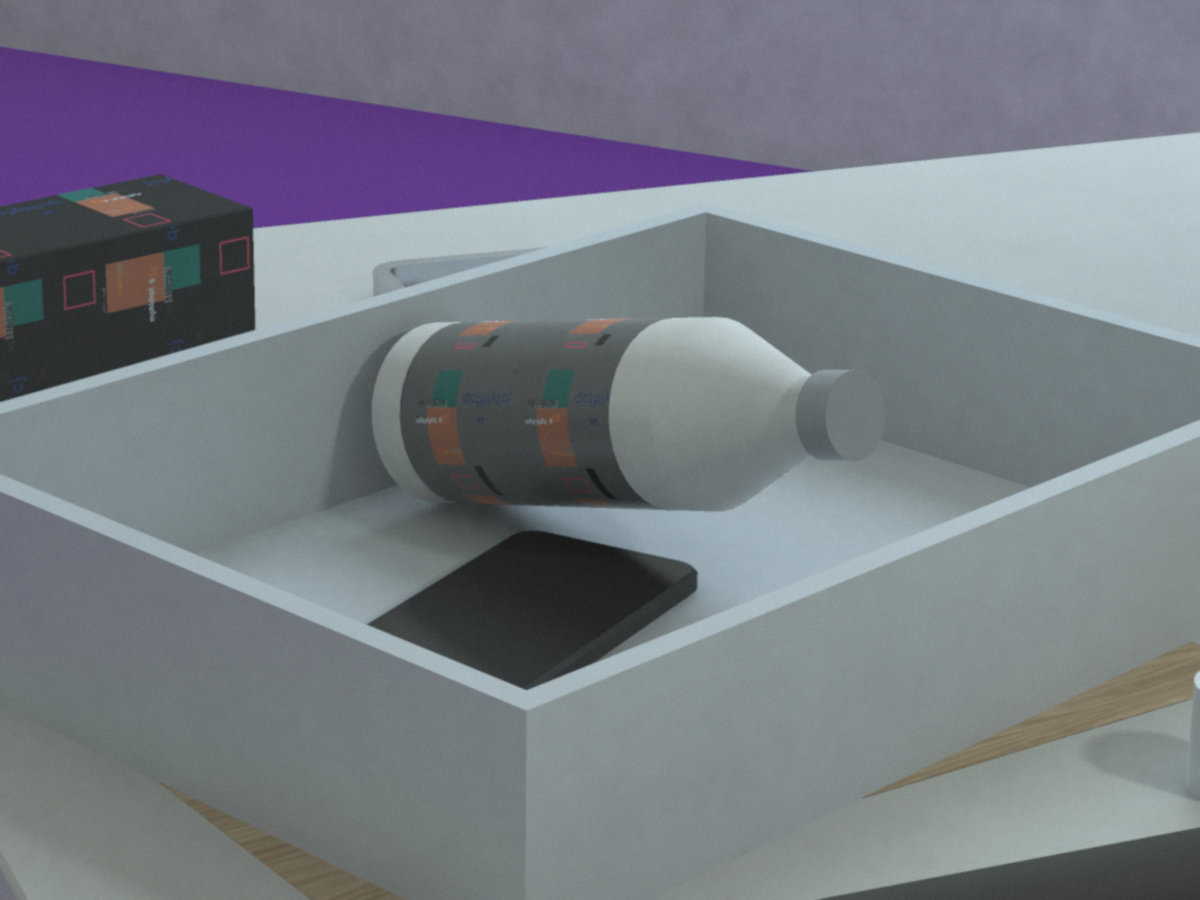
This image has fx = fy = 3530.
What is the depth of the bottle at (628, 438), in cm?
121.4
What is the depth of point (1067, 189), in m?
1.717
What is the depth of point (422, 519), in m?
1.281
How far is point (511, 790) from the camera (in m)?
0.962
